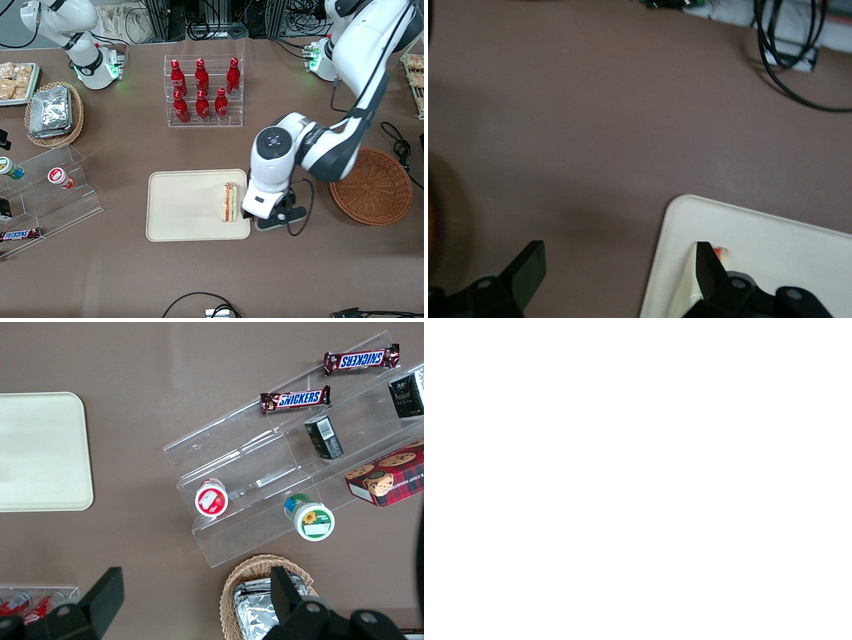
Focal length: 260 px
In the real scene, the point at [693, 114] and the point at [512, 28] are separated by 12.4 in, point to point.
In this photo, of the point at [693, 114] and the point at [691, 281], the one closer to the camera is the point at [691, 281].
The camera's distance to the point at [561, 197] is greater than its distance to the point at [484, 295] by 11.2 in.
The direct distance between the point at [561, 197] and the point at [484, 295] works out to 11.4 in.
